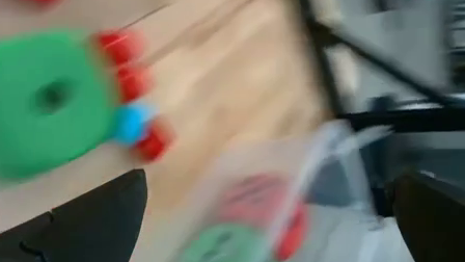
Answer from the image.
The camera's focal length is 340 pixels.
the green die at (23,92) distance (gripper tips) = 6.0 inches
